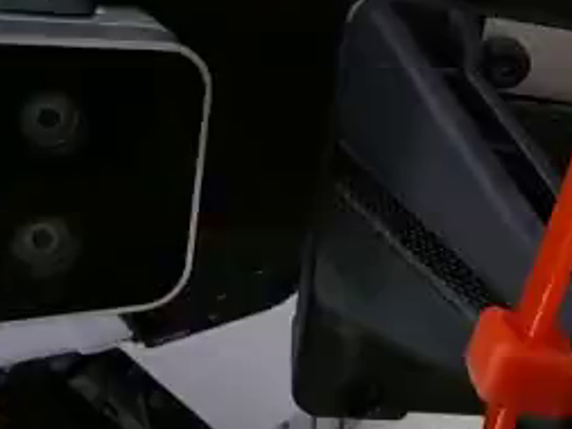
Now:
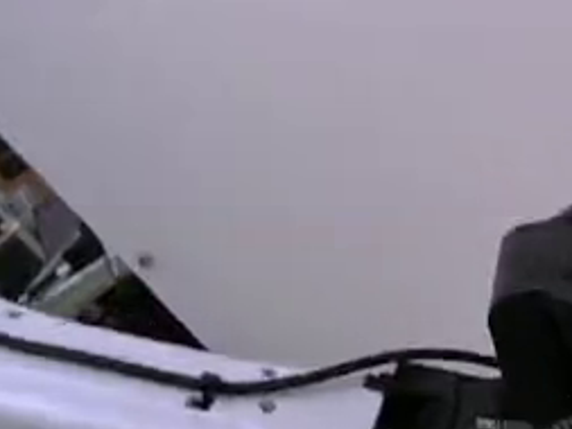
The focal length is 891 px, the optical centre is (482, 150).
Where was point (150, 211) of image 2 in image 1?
hidden
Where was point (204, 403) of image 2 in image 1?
moved
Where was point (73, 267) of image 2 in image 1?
hidden
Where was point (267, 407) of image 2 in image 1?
moved
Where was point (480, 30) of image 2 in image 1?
hidden
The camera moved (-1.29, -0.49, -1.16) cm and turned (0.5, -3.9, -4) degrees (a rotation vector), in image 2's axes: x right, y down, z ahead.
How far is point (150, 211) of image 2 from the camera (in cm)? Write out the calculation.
Match in image 1: hidden, so can't triangulate
Depth ~ 84.5 cm
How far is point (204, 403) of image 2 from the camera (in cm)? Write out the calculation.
Match in image 1: it moved, so can't triangulate
Depth ~ 29.7 cm
